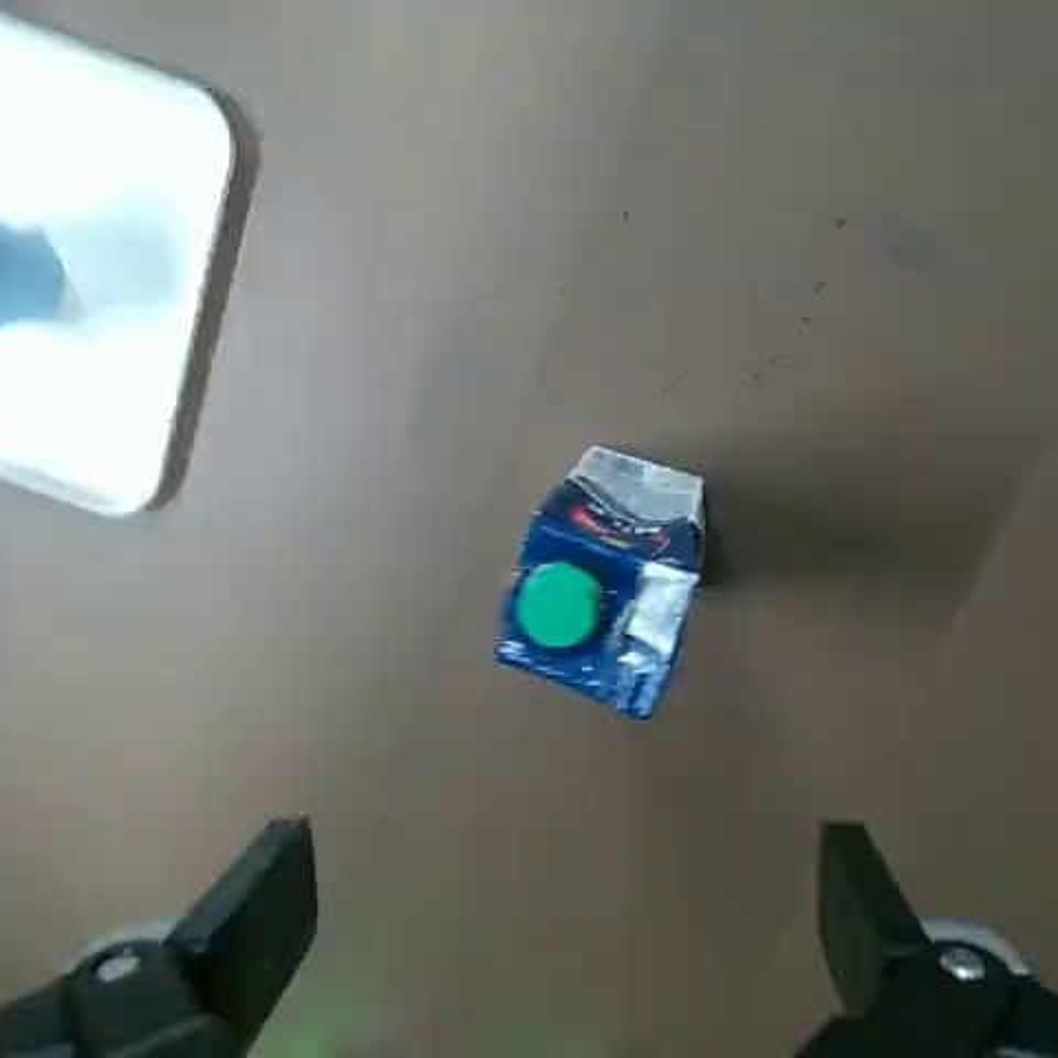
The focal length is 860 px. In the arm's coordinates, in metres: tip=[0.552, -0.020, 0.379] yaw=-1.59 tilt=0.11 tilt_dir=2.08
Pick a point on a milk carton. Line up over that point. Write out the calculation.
Milk carton: at (598, 585)
Going straight down, the gripper lands at: (643, 590)
Error right in the picture ~ -0.018 m
Error up in the picture ~ 0.002 m
Picture right, in the arm's axes = (cos(yaw), sin(yaw)) = (cos(-1.59), sin(-1.59)) = (-0.019, -1.000)
Picture up, in the arm's axes = (-sin(yaw), cos(yaw)) = (1.000, -0.019)
Move = error right * picture right + error up * picture up = -0.018 * (-0.019, -1.000) + 0.002 * (1.000, -0.019) = (0.002, 0.018) m
New position = tip + move = (0.552, -0.020) + (0.002, 0.018) = (0.554, -0.002) m
Distance to move = sqrt(0.002**2 + 0.018**2) = 0.018 m
Lined up to begin with (within 0.02 m)? 0.018 < 0.02, so yes
